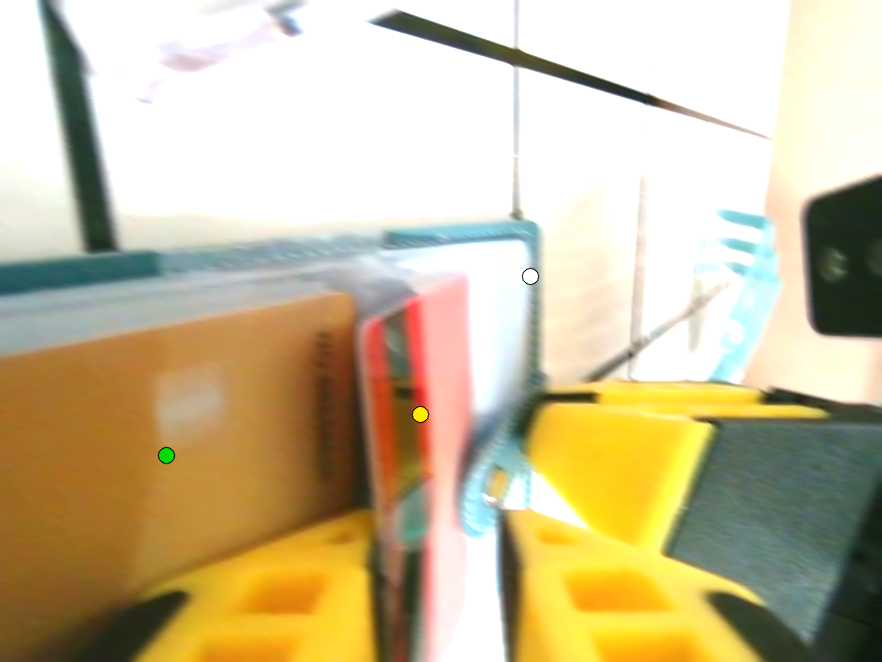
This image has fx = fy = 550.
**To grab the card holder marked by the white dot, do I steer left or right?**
For the card holder marked by the white dot, it's right.

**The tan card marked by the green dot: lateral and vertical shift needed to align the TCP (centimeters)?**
3.4 cm left and 3.1 cm up should do it.

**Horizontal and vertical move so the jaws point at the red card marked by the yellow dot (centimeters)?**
Adjust 0.5 cm left and 1.6 cm up.

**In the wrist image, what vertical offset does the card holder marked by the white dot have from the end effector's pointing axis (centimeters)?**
Shift 2.2 cm up to line up.

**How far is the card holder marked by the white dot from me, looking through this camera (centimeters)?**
That's 14.3 cm.

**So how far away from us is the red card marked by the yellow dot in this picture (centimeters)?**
About 9.8 cm from the camera.

